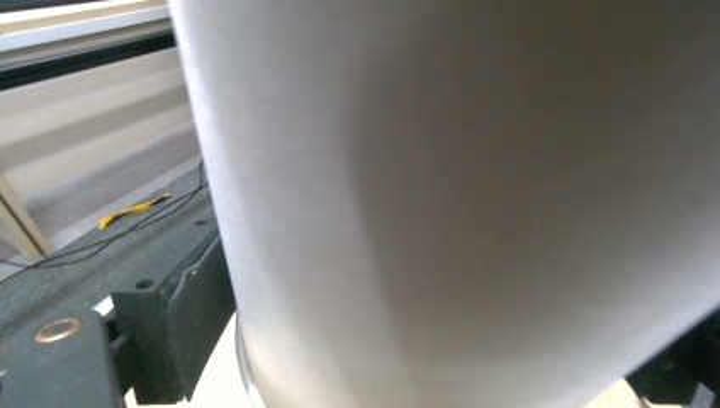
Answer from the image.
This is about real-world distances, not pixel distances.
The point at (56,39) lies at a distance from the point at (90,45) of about 0.10 m.
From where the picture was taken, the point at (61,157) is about 1.28 m away.
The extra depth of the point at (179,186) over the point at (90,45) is 0.52 m.
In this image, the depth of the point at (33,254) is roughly 1.25 m.
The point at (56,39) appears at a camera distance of 1.02 m.
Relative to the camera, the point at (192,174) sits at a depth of 1.71 m.
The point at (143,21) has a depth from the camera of 1.24 m.
